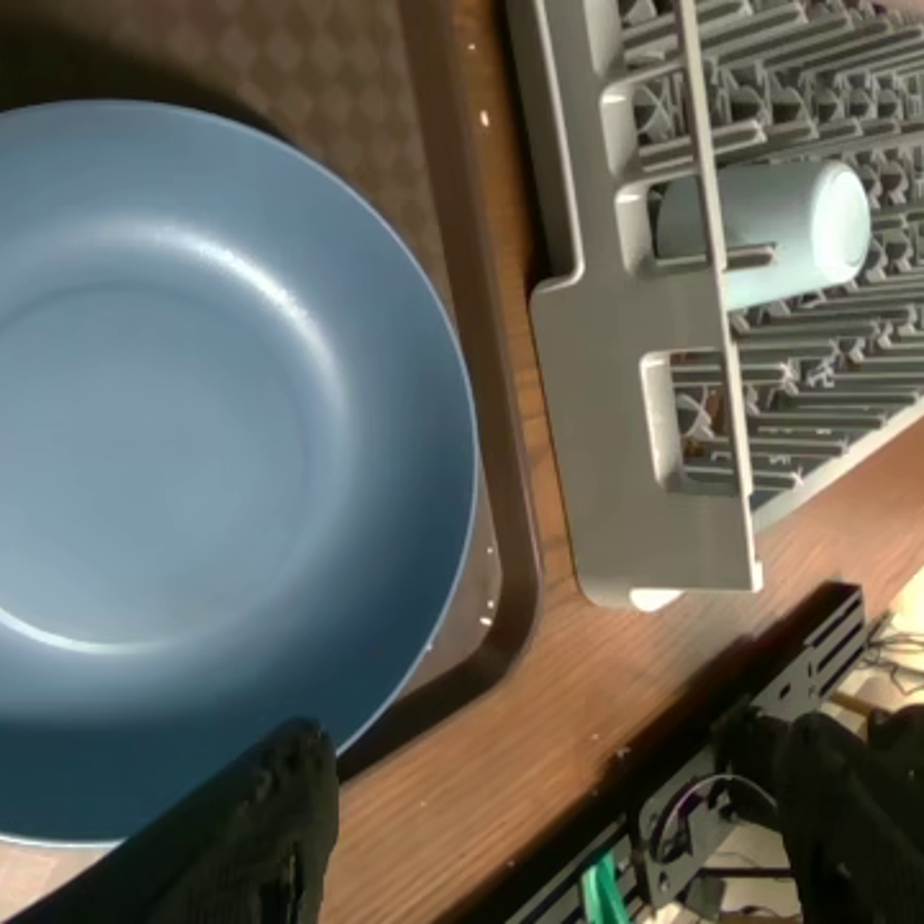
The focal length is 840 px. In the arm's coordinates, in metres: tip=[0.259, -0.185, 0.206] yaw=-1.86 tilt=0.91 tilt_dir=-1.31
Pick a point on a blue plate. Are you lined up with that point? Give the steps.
Blue plate: at (83, 463)
Where the gripper would land if it went straight down: (3, 558)
Offset right in the image ≈ 0.021 m
Offset up in the image ≈ 0.027 m
Image right, in the arm's axes = (cos(yaw), sin(yaw)) = (cos(-1.86), sin(-1.86)) = (-0.285, -0.958)
Image up, in the arm's axes = (-sin(yaw), cos(yaw)) = (0.958, -0.285)
Move = offset right * image right + offset up * image up = 0.021 * (-0.285, -0.958) + 0.027 * (0.958, -0.285) = (0.020, -0.028) m
Goal = tip + move = (0.259, -0.185) + (0.020, -0.028) = (0.279, -0.213) m
Length of the move = sqrt(0.020^2 + (-0.028)^2) = 0.034 m
Lined up (within 0.02 m)? 0.034 >= 0.02, so no
